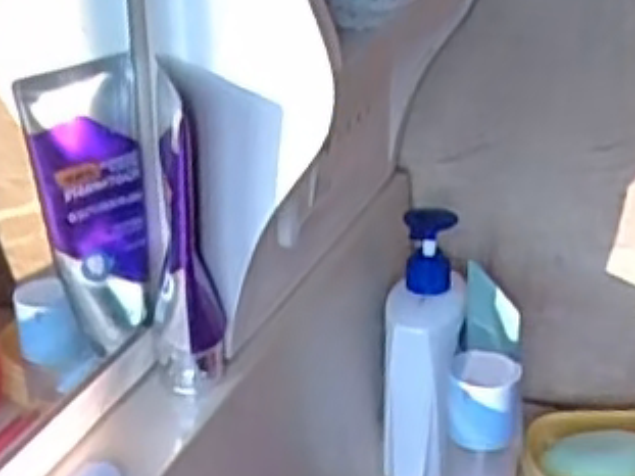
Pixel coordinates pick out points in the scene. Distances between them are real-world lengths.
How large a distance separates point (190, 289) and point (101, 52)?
11.5cm

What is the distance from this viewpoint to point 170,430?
0.565m

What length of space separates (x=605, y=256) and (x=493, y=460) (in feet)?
0.643

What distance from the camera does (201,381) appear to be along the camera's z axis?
584 millimetres

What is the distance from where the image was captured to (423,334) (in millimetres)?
753

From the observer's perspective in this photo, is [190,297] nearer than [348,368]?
Yes

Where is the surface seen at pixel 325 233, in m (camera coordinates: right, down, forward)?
(0.005, -0.002, 0.706)

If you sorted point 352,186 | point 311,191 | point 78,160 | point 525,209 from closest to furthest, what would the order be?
point 78,160 < point 311,191 < point 352,186 < point 525,209

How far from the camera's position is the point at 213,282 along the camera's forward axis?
0.569 meters

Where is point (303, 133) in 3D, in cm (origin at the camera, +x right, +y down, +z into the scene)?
(-0.6, -4.7, 53.5)

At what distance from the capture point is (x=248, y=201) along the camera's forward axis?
1.835 feet

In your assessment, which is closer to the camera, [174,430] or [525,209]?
[174,430]

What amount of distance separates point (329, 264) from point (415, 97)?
13.2cm

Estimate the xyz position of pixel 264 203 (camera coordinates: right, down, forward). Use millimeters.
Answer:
(-25, -16, 558)

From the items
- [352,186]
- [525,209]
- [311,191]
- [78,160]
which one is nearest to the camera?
[78,160]

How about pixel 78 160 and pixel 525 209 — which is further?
pixel 525 209

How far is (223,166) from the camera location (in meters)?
0.556

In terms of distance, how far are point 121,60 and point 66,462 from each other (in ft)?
0.592

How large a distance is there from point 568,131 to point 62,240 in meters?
0.359

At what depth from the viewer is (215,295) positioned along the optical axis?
1.868 feet

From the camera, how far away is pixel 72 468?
51.5 cm

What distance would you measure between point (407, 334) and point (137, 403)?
0.802 ft

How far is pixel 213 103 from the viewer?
0.545 m
